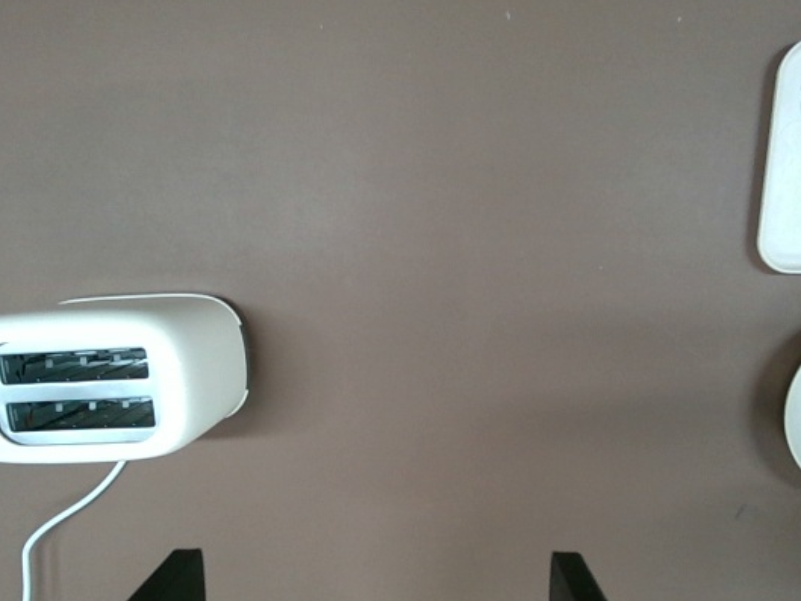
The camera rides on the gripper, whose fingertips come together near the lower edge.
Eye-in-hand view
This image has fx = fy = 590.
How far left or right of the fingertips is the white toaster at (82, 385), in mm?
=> Left by 276 mm
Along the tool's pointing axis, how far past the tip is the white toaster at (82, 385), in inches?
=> 13.4 in
